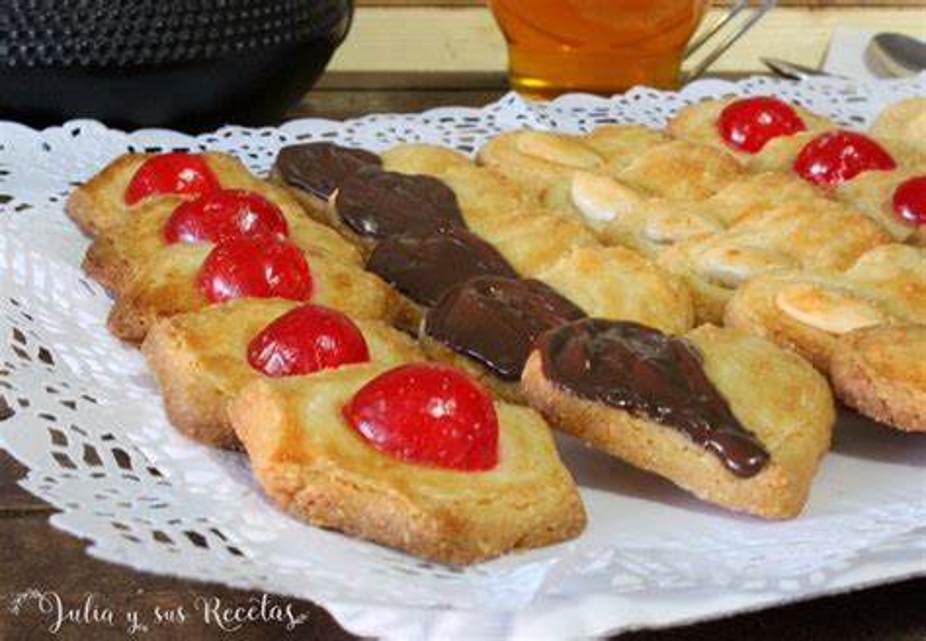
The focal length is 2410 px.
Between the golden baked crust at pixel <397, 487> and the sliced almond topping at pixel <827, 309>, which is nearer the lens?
the golden baked crust
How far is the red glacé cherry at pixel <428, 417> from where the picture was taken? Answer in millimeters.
334 millimeters
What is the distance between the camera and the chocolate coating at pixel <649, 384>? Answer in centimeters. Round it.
35 centimeters
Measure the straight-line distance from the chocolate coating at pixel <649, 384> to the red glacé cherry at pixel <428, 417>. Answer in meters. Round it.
0.03 meters
